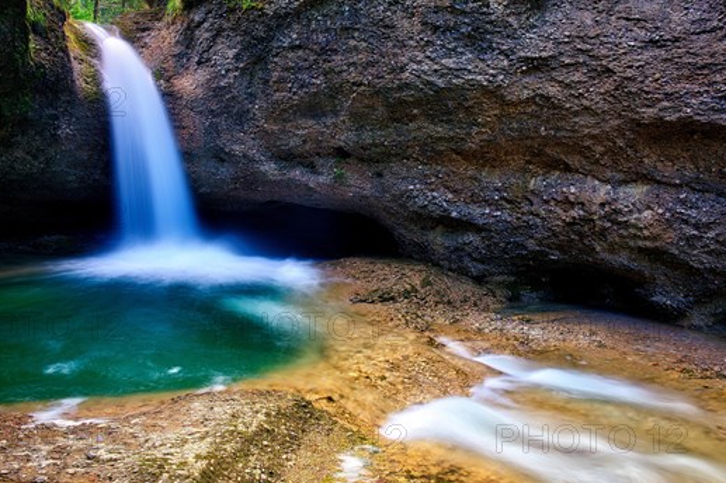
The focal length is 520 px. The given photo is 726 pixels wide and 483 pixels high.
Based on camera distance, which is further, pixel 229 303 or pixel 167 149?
pixel 167 149

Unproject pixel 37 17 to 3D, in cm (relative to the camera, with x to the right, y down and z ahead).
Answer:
(-511, -351, 812)

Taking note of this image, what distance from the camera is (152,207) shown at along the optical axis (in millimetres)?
10650

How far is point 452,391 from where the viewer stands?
4.90 meters

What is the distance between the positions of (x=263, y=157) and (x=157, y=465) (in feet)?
22.4

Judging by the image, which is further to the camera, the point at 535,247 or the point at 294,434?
the point at 535,247

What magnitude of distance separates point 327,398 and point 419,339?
5.95 ft

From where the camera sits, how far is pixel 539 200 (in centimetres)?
760

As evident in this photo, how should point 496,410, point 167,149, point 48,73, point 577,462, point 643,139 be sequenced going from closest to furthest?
1. point 577,462
2. point 496,410
3. point 643,139
4. point 48,73
5. point 167,149

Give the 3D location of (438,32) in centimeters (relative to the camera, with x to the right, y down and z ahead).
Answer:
(110, -303, 765)

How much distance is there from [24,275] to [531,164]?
8560mm

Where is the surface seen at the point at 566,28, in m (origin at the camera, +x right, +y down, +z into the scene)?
(2.68, -2.80, 6.97)

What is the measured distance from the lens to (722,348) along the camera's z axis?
616 centimetres

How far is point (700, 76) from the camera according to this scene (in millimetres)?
6232

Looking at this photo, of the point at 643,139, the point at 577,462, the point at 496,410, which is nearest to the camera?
the point at 577,462

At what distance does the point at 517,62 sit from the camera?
723 cm

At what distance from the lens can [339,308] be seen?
741 cm

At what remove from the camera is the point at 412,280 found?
811 centimetres

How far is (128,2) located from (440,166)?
65.1ft

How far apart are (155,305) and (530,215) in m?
5.70

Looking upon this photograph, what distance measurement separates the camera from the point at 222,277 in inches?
366

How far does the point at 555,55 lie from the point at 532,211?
2.13 m
